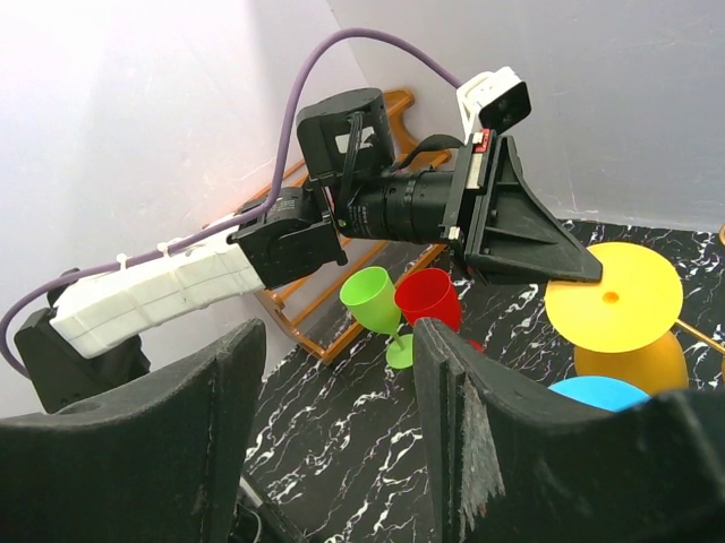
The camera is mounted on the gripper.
Operator: Please compare the surface at [638, 273] and the surface at [406, 230] and say which is nearer to the camera.
Robot: the surface at [638, 273]
Operator: What's nearer the camera in this picture, the surface at [331, 18] or the surface at [644, 160]?
Robot: the surface at [644, 160]
Operator: Tell me how far into the scene the surface at [218, 24] sits, measured from the camera. Give it in m.
Robot: 0.770 meters
Operator: I'd like the distance from the camera to the surface at [350, 224]. Give it in m.
Robot: 0.370 meters
Operator: How far is the surface at [638, 273] from the surface at [465, 299]? Give it in m.
Robot: 0.542 meters
Operator: i need the depth for the surface at [465, 299]
Give it in m.
Robot: 0.810 meters
